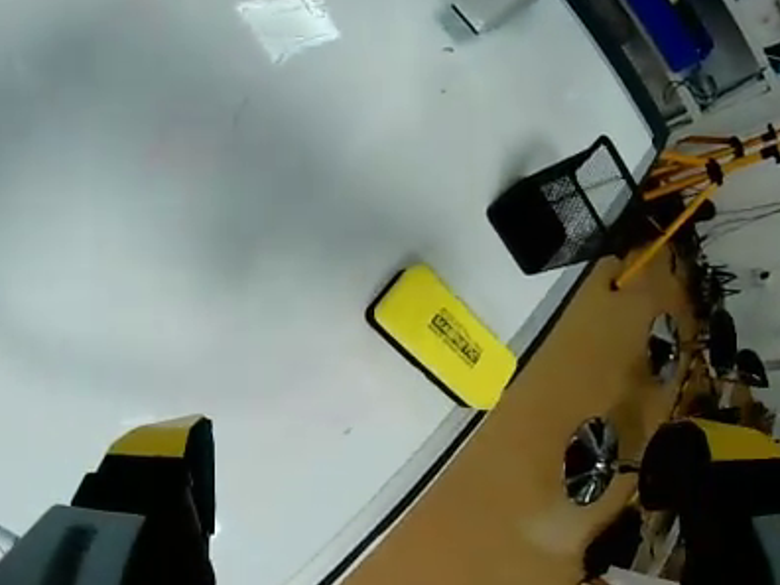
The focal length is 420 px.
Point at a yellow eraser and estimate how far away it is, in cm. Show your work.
Position in the image: (418, 316)
Opposite edges: (417, 367), (472, 313)
Apparent size = sqrt((472 - 417)^2 + (367 - 313)^2) = 77 px
Physical size: about 5.3 cm
Depth = focal length * physical size / apparent size = 420 * 5.3 / 77 = 28.9 cm
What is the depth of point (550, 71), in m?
0.465
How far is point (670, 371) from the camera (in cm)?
193.2
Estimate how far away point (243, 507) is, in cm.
19.2
